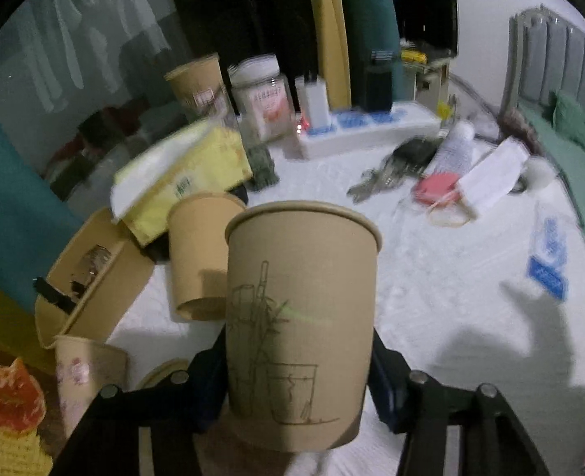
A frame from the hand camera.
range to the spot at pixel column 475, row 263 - 17.3cm
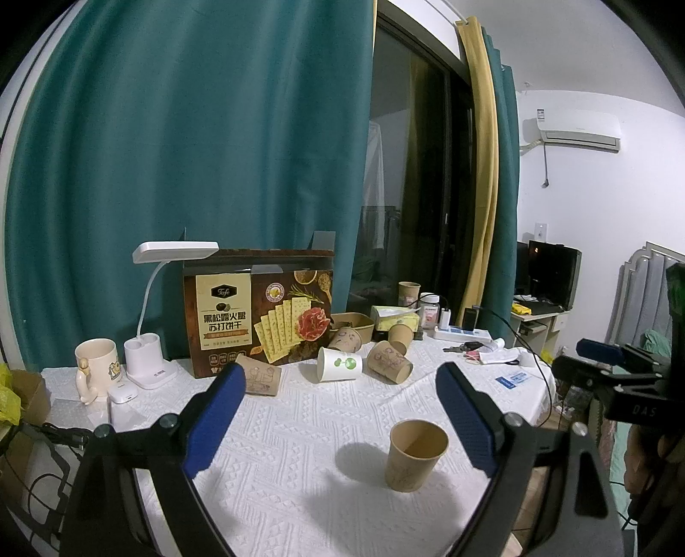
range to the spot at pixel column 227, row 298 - 47.8cm
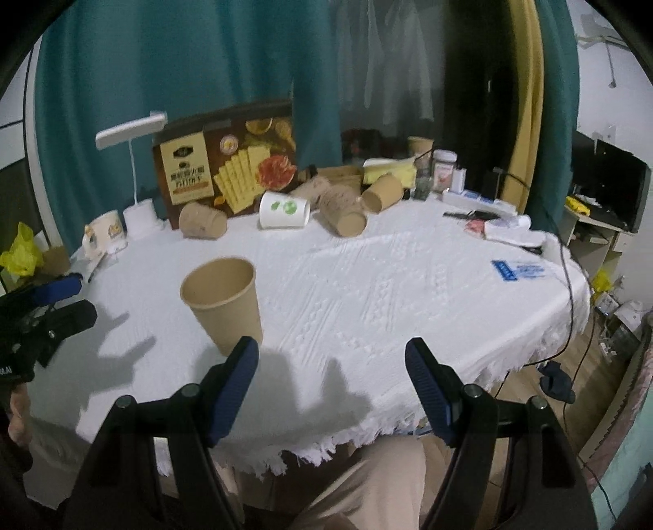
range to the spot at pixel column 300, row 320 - 27.8cm
